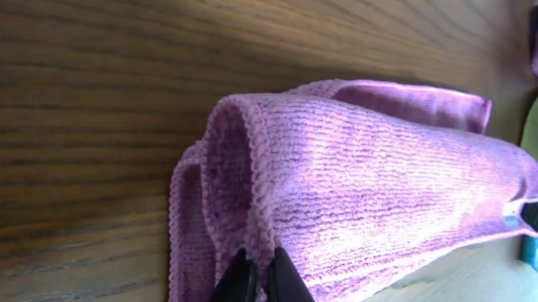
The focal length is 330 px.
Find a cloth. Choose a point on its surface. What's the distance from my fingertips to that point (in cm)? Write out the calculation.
Where the fingertips would meet: pixel (255, 264), depth ≈ 9.5 cm
Cloth: pixel (347, 172), depth ≈ 12.0 cm
Forward = object depth - fingertip depth = 12.0 - 9.5 = 2.5 cm
Right of the fingertips ≈ 3.3 cm
Down from the fingertips ≈ -2.5 cm
Distance = √(forward² + right² + down²) = √(2.5² + 3.3² + (-2.5)²) = 4.8 cm
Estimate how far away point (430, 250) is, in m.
0.18
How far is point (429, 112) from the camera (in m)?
0.23
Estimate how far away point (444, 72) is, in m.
0.27
